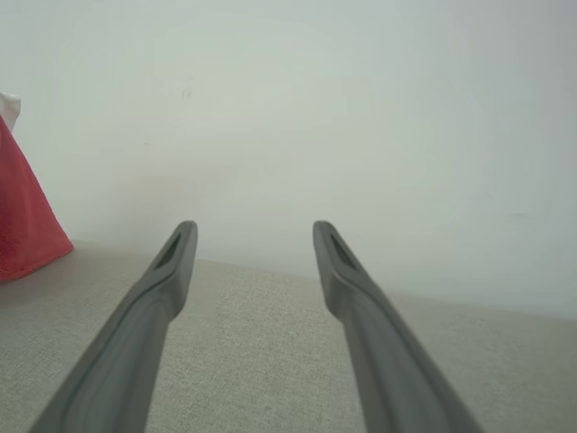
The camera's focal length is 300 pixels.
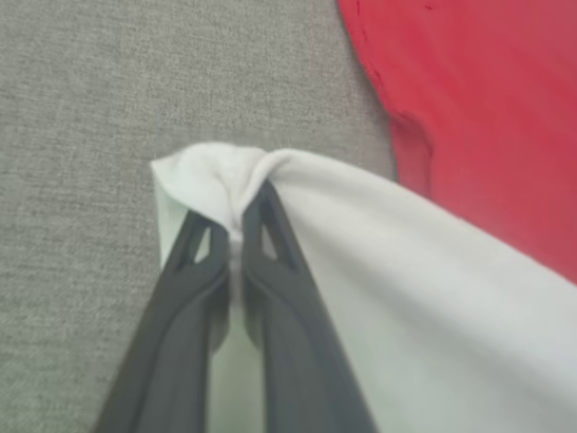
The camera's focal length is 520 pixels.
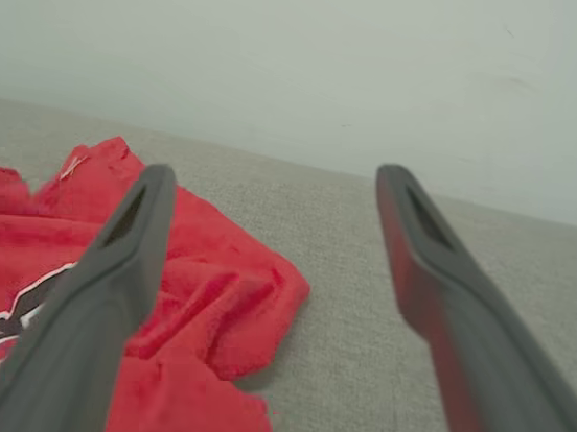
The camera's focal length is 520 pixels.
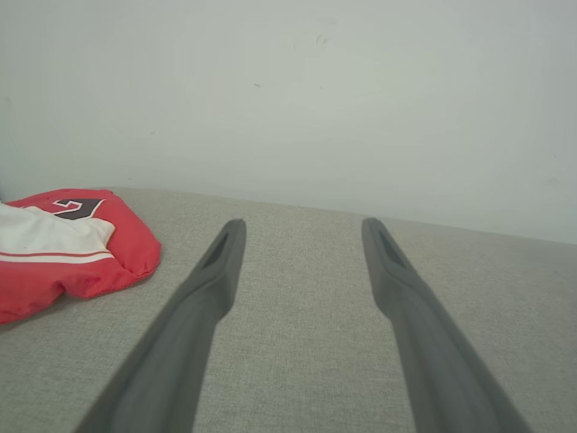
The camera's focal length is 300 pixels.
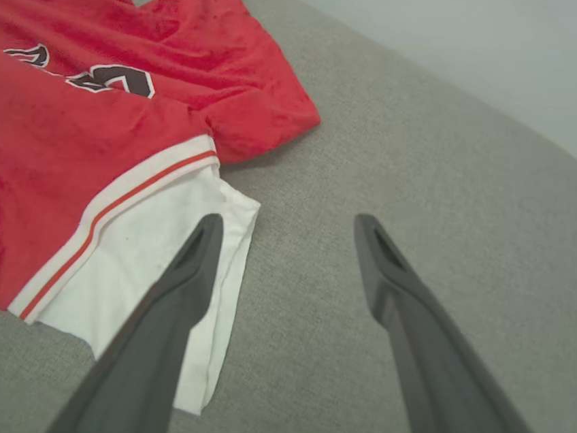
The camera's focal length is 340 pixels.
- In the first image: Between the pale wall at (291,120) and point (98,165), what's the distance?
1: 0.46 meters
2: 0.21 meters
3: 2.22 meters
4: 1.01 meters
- 1: 0.46 meters
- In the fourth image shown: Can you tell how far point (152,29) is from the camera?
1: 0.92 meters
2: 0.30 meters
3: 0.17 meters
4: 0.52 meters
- 4: 0.52 meters
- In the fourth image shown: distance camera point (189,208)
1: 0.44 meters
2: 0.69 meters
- 1: 0.44 meters
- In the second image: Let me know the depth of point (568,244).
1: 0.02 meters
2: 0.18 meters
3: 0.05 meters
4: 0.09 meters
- 2: 0.18 meters
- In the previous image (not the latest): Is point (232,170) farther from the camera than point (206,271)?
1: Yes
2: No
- 1: Yes
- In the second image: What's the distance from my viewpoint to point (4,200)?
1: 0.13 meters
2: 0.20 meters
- 1: 0.13 meters
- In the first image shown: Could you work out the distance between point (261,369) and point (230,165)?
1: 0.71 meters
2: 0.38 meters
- 2: 0.38 meters
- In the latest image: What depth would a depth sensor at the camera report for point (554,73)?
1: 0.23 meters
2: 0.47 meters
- 2: 0.47 meters
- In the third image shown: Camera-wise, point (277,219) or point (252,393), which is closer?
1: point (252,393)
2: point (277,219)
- 1: point (252,393)
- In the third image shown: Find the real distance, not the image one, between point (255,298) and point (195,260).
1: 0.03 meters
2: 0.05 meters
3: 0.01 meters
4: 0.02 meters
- 2: 0.05 meters
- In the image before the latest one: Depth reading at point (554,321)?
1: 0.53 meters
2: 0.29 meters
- 2: 0.29 meters
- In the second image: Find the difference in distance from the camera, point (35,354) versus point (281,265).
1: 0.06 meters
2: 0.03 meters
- 2: 0.03 meters
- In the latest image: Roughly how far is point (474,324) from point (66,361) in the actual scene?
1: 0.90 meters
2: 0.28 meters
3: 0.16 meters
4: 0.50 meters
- 2: 0.28 meters
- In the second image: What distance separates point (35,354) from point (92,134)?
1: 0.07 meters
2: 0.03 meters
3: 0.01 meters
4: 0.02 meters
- 1: 0.07 meters
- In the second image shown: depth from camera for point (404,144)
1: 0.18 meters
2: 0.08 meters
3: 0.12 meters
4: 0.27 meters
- 1: 0.18 meters
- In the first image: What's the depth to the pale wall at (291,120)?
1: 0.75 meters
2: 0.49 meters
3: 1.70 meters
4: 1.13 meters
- 2: 0.49 meters
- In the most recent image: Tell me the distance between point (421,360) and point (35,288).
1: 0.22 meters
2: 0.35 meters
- 1: 0.22 meters
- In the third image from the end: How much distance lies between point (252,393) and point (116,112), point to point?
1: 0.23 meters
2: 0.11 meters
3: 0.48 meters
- 3: 0.48 meters
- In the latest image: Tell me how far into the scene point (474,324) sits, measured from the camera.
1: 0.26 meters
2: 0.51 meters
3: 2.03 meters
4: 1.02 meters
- 1: 0.26 meters
